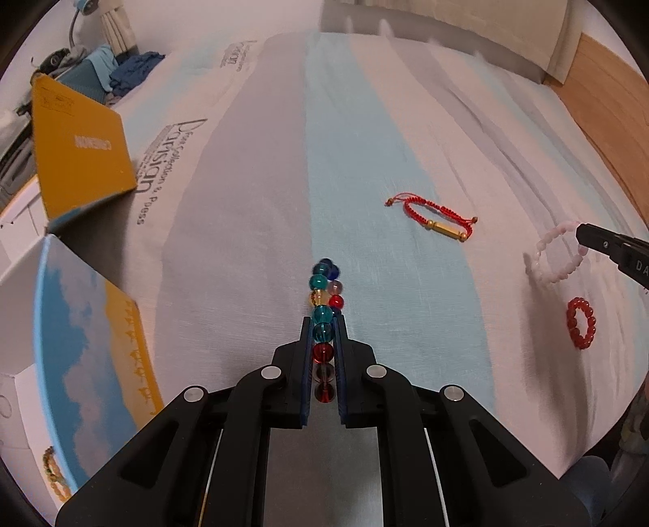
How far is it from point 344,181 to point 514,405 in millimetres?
291

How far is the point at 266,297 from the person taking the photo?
0.194 metres

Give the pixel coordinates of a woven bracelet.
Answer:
(55, 476)

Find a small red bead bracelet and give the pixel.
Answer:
(581,323)

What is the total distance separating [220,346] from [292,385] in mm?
123

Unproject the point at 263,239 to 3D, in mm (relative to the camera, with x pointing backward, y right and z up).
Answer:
(-222, -54, 24)

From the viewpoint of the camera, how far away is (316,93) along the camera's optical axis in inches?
15.75

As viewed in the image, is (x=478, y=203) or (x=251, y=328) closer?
(x=251, y=328)

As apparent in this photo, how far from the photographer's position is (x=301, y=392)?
0.071 m

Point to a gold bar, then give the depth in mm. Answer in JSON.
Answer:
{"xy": [447, 231], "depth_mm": 223}

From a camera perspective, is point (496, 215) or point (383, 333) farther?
point (496, 215)

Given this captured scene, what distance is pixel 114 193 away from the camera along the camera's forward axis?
19.5 cm

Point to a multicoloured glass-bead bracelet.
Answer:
(324,295)

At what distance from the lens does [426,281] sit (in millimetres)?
205

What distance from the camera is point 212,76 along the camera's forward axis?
493 millimetres

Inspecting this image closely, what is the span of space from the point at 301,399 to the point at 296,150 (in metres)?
0.297

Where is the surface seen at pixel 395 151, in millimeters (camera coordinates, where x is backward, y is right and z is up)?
(-303, 98, 155)

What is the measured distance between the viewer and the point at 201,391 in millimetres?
64

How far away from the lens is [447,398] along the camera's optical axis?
0.197 feet

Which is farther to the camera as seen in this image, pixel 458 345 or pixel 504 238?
pixel 504 238

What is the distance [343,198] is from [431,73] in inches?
25.34
